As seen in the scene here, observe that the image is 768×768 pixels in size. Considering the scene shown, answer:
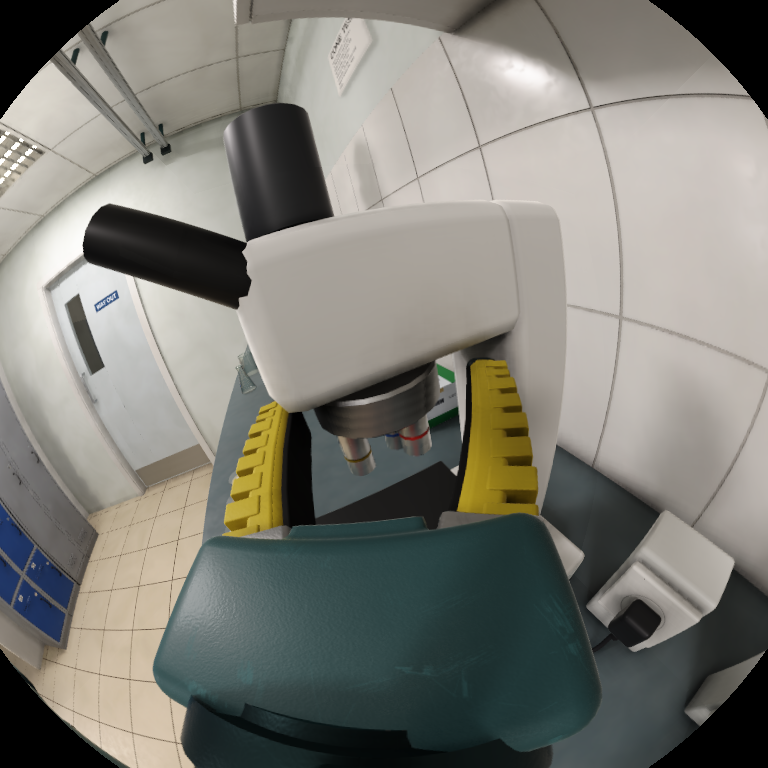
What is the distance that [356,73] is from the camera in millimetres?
421

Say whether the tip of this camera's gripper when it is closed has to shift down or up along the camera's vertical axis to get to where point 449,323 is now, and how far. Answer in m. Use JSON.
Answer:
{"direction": "up", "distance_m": 0.035}

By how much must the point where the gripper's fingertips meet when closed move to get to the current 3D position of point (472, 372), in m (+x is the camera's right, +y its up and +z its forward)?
(0.040, 0.015, -0.020)

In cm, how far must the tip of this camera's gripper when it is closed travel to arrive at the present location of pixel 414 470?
35.1

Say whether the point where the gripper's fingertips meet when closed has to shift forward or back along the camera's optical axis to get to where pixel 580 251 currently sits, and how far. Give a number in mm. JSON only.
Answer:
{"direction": "forward", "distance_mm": 119}

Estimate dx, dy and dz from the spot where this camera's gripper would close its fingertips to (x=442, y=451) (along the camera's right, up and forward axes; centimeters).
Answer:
(10.5, -11.0, 34.4)

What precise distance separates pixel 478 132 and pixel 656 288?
333 millimetres

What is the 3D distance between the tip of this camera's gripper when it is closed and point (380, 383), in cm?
2.0

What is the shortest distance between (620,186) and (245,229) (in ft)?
1.134

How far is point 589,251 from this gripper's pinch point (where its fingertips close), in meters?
0.317

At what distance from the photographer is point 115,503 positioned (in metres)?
1.659

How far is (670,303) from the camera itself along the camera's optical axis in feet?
0.568

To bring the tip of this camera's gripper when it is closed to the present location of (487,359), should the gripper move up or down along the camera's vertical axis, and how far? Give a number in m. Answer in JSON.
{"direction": "up", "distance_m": 0.022}

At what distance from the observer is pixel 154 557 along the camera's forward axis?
1.162m

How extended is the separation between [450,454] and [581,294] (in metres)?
0.332

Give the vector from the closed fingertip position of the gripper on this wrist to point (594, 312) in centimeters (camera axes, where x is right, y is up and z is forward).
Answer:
(26.6, 10.1, 13.7)

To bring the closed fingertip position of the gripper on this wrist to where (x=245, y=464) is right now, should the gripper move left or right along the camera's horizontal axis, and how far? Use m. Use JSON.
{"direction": "left", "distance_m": 0.051}

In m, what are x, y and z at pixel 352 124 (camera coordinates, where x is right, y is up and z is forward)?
(-0.094, 0.778, 0.584)

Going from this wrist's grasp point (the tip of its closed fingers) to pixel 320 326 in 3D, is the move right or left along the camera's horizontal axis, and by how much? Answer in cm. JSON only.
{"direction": "left", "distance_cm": 2.1}

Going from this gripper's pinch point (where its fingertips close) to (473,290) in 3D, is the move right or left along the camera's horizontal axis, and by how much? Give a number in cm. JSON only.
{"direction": "right", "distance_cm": 3.8}
